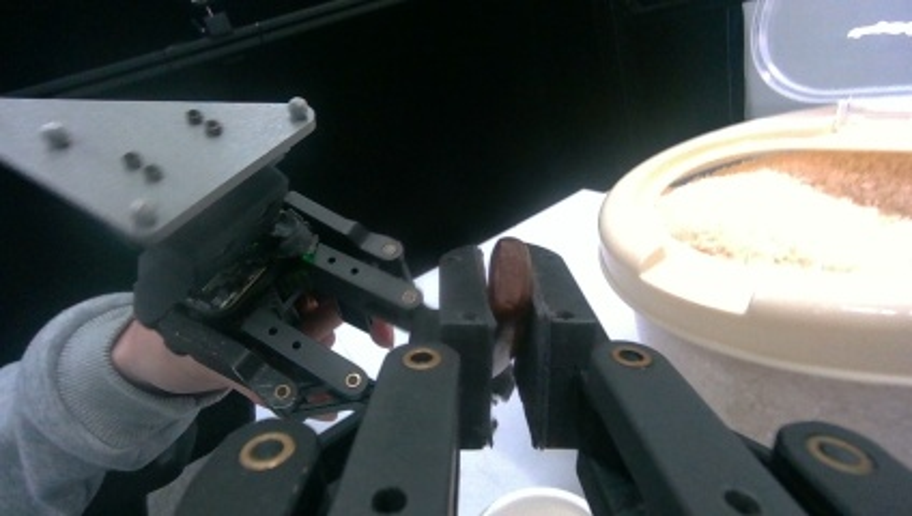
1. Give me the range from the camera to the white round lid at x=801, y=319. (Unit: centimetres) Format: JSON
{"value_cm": 13.4}
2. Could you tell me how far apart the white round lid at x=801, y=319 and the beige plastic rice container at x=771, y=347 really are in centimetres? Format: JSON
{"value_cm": 1.2}
